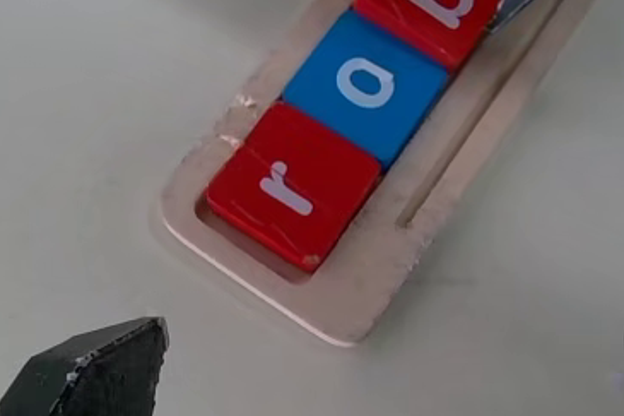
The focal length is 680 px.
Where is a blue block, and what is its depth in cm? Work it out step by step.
Location: (364, 84)
Edge pixels: (315, 50), (421, 123)
Size in the image = √((421 − 315)² + (123 − 50)²) = 129 px
Real size ≈ 3.1 cm
Distance = focal length × real size ÷ size in the image = 680 × 3.1 ÷ 129 = 16.3 cm
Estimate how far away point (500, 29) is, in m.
0.174
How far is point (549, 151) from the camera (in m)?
0.174
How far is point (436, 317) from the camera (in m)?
0.163
